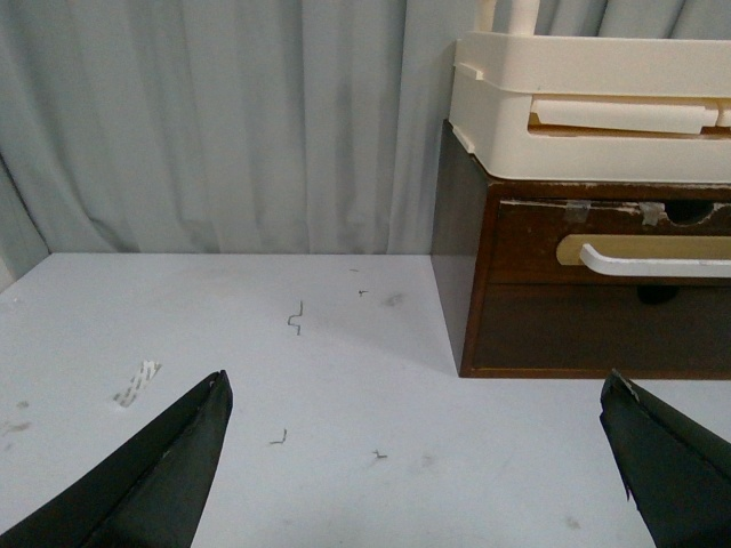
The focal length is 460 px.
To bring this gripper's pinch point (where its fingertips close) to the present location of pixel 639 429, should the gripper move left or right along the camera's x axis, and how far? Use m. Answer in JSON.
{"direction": "right", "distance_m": 0.044}

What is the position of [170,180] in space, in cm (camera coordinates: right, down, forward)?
(-26.7, -13.7, 62.4)

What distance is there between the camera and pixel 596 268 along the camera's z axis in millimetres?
388

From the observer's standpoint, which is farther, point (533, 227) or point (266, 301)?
point (266, 301)

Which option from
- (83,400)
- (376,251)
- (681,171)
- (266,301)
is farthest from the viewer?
(376,251)

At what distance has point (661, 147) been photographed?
1.169 feet

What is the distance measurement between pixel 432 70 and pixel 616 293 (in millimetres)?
333

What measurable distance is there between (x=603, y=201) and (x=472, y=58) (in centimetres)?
19.7

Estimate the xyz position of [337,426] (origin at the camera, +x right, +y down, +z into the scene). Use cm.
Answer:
(-2.5, 13.4, 41.9)

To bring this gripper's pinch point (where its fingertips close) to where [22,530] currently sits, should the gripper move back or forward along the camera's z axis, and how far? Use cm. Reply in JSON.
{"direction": "back", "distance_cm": 4.1}

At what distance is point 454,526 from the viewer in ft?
1.102

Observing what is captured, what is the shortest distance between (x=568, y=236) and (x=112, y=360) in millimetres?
477

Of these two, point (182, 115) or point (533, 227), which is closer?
point (533, 227)

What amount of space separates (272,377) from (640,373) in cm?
38.6

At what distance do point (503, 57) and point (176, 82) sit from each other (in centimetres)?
40.4

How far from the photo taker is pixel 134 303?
0.594 metres

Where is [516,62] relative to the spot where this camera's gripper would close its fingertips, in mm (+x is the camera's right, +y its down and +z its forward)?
(103, -183, 233)

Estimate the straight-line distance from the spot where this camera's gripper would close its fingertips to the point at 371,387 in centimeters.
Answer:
37.3

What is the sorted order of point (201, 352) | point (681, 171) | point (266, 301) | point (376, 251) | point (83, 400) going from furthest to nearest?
1. point (376, 251)
2. point (266, 301)
3. point (201, 352)
4. point (83, 400)
5. point (681, 171)

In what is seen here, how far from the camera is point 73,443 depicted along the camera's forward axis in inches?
15.55

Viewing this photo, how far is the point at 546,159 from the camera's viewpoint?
1.184 feet

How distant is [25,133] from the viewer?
0.574 meters

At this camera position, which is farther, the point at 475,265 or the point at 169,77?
the point at 169,77

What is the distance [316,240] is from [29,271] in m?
0.421

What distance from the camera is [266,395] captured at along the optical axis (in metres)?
0.451

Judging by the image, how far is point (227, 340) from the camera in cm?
52.8

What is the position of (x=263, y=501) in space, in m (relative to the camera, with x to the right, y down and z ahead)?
(-0.079, 0.171, 0.350)
